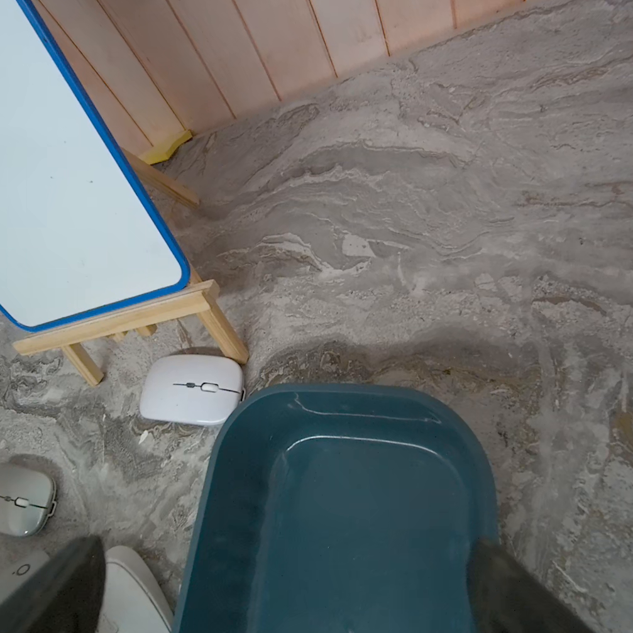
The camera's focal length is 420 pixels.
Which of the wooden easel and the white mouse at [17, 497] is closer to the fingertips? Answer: The wooden easel.
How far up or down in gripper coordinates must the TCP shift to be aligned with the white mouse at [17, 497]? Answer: Down 25.1 cm.
